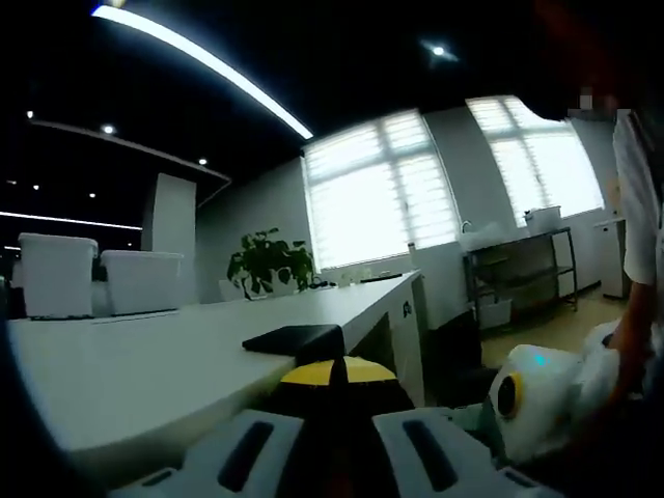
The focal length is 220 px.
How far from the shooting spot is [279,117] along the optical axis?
207.5 cm

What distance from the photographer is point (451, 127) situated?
207.1 cm

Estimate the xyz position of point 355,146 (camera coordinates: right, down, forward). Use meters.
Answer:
(0.223, -1.395, 2.662)

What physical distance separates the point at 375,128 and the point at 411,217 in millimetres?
1327

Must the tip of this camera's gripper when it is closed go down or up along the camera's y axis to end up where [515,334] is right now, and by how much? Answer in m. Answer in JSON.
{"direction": "down", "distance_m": 0.650}

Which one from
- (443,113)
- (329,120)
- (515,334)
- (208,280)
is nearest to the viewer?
(515,334)

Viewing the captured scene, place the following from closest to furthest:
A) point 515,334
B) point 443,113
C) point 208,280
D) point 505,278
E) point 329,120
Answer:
1. point 515,334
2. point 505,278
3. point 443,113
4. point 329,120
5. point 208,280

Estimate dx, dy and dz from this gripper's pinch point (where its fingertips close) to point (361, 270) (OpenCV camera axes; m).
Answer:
(0.112, 0.035, 0.915)

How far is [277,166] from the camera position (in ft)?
10.391

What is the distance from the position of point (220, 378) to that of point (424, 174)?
258.2 cm

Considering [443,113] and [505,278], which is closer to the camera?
[505,278]

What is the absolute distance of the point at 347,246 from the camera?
261.9 cm

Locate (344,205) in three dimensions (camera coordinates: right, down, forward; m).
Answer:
(0.080, -0.571, 2.668)

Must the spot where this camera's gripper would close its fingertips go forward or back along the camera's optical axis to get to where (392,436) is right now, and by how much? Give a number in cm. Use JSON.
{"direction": "back", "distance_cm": 7.8}

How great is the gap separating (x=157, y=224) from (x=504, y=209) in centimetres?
420.5

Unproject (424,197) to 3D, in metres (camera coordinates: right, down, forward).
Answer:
(0.953, -0.603, 2.238)

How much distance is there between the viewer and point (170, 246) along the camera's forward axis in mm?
2360

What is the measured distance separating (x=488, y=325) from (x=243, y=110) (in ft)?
11.649

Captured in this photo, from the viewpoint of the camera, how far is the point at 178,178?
2605mm

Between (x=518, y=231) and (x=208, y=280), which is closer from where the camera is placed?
(x=518, y=231)

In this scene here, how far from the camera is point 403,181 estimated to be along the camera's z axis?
2359 millimetres

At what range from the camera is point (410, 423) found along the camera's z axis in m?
0.050

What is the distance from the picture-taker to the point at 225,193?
364.8 cm

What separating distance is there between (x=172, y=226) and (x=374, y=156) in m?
2.920

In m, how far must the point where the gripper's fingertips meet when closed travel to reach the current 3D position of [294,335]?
0.024

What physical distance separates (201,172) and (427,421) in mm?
3937

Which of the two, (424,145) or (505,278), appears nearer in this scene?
(505,278)
